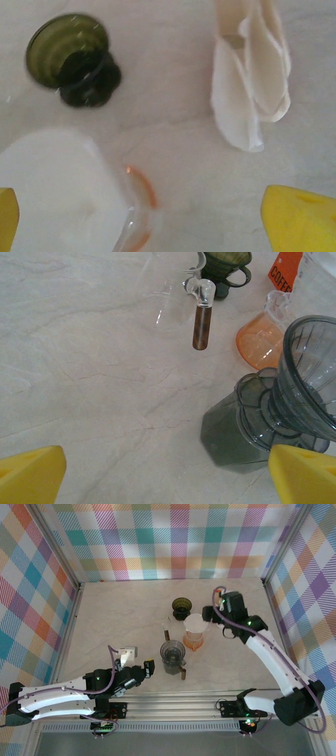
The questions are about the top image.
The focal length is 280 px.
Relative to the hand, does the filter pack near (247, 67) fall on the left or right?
right

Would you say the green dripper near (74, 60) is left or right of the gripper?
left

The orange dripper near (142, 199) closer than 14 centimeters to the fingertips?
no

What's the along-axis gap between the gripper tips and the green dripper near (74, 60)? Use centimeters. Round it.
approx. 28 centimeters

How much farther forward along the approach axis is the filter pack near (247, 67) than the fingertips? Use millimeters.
approx. 200 millimeters

